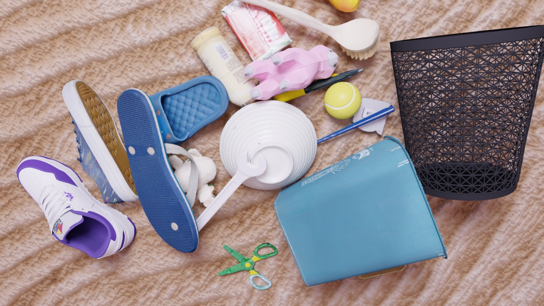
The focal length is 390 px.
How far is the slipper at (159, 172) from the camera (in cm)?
66.9
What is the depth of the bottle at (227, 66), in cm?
68.3
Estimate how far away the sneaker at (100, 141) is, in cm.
68.9
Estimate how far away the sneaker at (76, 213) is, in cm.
68.8
